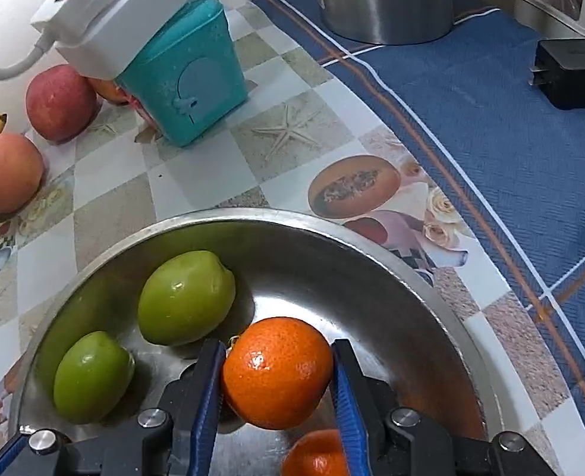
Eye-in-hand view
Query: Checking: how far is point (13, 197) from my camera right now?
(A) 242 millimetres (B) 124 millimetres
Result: A
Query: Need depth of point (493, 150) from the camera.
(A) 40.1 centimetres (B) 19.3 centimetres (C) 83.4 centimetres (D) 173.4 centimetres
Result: B
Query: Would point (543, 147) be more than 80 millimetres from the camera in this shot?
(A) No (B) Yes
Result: B
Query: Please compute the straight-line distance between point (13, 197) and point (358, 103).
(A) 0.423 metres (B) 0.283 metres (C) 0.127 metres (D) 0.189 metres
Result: B
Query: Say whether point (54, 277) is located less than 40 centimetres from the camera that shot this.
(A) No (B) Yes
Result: B
